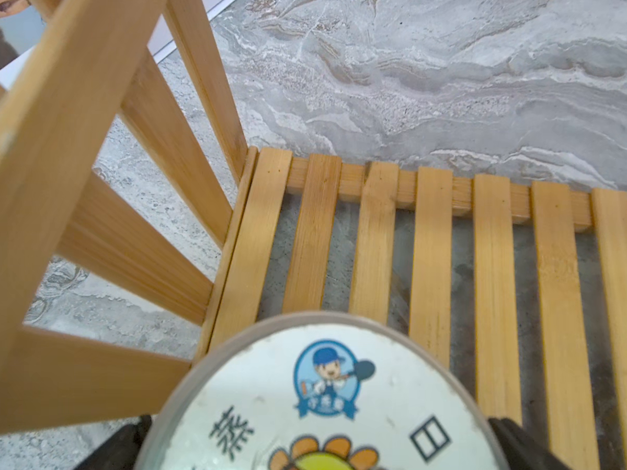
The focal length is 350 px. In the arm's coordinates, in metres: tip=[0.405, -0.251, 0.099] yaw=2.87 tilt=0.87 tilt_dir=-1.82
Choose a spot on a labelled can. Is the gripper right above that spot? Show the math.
Labelled can: pixel (365, 467)
Where the gripper would land: (316, 432)
Offset right in the image ~ 0.009 m
Offset up in the image ~ -0.004 m
Image right, in the arm's axes = (cos(yaw), sin(yaw)) = (cos(2.87), sin(2.87)) = (-0.963, 0.268)
Image up, in the arm's axes = (-sin(yaw), cos(yaw)) = (-0.268, -0.963)
Move = offset right * image right + offset up * image up = 0.009 * (-0.963, 0.268) + (-0.004) * (-0.268, -0.963) = (-0.008, 0.006) m
Target = tip + move = (0.405, -0.251) + (-0.008, 0.006) = (0.397, -0.245) m
Distance to move = sqrt((-0.008)**2 + 0.006**2) = 0.010 m
Lined up (within 0.02 m)? 0.010 < 0.02, so yes
